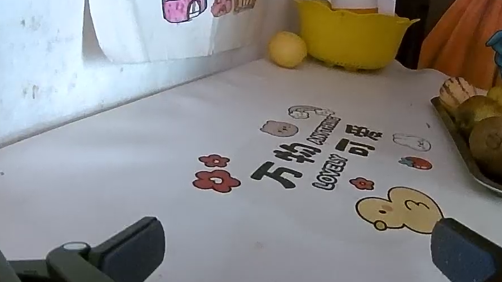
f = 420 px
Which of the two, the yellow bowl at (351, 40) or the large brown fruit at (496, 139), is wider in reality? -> yellow bowl
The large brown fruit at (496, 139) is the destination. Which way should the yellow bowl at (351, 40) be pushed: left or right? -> right
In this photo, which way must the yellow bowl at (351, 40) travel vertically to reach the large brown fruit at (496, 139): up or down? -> down
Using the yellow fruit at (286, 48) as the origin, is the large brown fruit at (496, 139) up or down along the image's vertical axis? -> down
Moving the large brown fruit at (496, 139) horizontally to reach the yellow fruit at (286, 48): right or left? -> left
